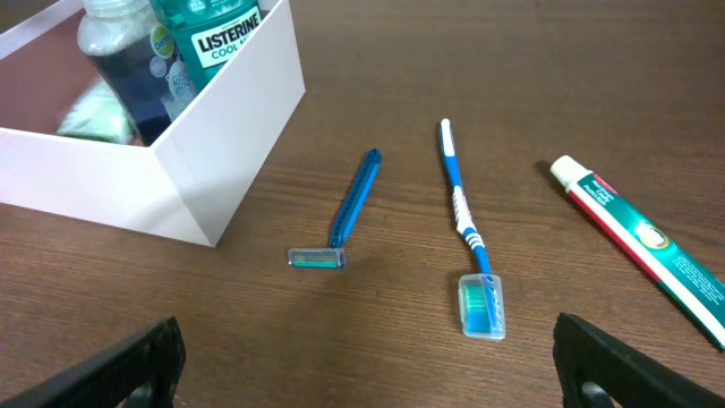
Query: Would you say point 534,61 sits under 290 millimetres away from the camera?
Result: No.
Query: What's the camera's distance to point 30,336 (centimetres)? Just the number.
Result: 22.2
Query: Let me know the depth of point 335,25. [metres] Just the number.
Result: 0.461
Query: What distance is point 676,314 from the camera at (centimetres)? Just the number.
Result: 20.9
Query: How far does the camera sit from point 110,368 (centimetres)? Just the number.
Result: 6.9
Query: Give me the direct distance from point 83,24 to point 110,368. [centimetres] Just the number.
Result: 27.8
